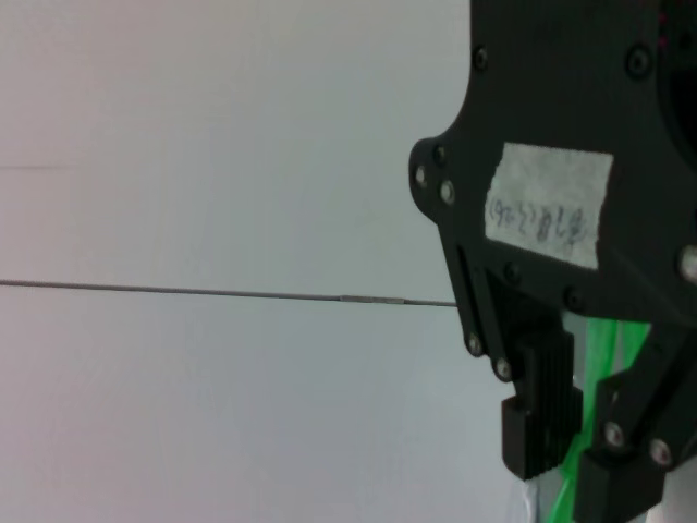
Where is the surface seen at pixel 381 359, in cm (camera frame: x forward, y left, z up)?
(45.5, -2.8, -6.5)

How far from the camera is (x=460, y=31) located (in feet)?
1.489

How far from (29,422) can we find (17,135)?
0.194 meters

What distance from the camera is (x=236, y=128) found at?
454 millimetres

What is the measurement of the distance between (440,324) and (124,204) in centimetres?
23.2

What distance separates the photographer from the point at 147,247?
1.492ft

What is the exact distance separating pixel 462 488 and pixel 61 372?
0.276 metres

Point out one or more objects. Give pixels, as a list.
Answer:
- white sticker [549, 207]

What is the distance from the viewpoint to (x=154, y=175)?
456 millimetres

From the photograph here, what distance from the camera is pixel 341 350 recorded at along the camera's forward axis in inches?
17.88

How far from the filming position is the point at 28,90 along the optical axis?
0.459 m

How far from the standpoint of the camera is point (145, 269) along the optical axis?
0.454m

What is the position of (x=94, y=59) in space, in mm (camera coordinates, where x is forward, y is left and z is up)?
(457, 168, 140)

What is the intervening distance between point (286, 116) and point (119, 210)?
13.2 centimetres

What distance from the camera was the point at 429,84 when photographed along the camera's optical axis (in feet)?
1.489
